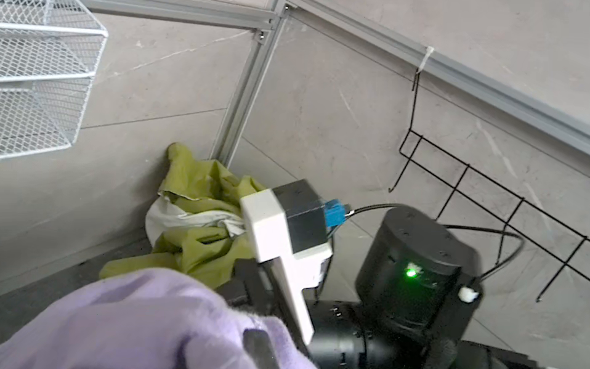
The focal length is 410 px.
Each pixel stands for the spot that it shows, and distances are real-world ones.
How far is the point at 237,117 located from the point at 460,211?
0.429 meters

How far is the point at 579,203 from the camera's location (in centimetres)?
60.4

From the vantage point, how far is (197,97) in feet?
2.353

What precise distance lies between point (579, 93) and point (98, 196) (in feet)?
2.288

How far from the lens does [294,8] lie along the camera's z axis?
739 millimetres

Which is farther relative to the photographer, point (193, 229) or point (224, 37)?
point (224, 37)

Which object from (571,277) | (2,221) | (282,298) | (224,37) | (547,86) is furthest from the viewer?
(224,37)

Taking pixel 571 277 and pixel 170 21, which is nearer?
pixel 170 21

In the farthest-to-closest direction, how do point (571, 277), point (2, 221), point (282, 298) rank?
1. point (571, 277)
2. point (2, 221)
3. point (282, 298)

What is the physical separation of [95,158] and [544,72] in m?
0.641

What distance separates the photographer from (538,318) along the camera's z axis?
66.2 cm

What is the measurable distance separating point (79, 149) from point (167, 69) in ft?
0.580

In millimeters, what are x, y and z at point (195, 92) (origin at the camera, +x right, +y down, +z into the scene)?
(-180, -156, 707)

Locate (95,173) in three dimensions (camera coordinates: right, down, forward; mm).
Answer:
(-318, -17, 617)

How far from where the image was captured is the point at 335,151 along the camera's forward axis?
766mm

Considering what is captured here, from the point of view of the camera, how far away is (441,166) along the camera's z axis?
2.223 feet

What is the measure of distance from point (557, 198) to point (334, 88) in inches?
13.69

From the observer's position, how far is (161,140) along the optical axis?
70.7 centimetres

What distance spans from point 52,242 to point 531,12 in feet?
2.492

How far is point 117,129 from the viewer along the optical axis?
1.972ft

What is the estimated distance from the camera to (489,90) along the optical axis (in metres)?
0.599

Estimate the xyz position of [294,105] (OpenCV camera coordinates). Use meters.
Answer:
(-0.007, -0.146, 0.786)

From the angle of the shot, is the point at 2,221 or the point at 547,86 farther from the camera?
the point at 547,86
